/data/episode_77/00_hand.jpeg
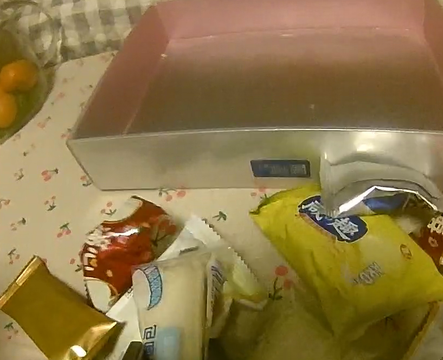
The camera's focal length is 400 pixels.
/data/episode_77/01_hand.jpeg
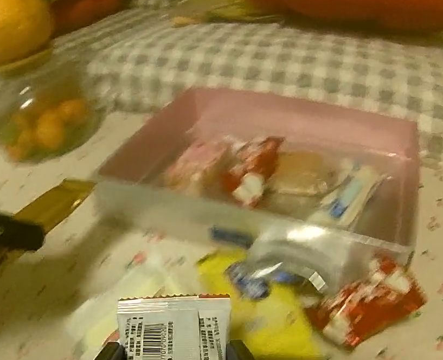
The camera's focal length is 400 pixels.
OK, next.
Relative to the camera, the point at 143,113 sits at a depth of 20.1in.
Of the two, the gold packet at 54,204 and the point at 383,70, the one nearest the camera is the gold packet at 54,204.
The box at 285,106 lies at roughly 16.8in from the camera.
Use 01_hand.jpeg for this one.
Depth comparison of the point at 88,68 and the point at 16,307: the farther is the point at 88,68.
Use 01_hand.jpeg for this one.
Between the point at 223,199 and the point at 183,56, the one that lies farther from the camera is the point at 183,56.
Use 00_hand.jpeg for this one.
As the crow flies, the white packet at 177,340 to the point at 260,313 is 2.6in.
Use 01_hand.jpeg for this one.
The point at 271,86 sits 17.5in from the camera.
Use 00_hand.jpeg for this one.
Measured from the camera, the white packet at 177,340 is 4.8in away.
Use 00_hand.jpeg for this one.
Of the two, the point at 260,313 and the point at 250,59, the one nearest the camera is the point at 260,313.
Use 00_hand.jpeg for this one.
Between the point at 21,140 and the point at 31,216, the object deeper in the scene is the point at 21,140.
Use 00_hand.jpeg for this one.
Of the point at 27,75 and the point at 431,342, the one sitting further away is the point at 27,75.
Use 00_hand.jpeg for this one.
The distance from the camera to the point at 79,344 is 6.4in.
